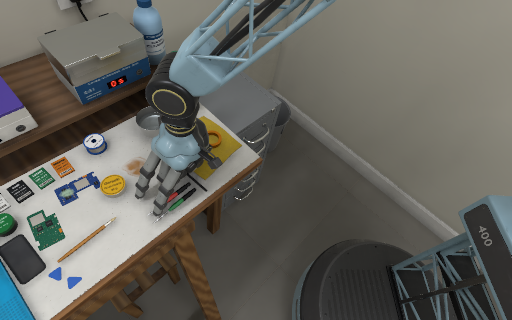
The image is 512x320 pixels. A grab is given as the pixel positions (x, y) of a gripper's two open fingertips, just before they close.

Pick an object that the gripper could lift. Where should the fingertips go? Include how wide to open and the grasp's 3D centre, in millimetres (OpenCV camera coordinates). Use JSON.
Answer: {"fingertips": [[81, 151], [110, 140]], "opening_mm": 68, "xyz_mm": [-399, -35, 728]}

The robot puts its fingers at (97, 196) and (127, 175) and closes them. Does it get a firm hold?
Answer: Yes

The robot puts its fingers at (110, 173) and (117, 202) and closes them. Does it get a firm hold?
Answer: Yes

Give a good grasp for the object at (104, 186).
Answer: [[98, 195], [130, 180]]

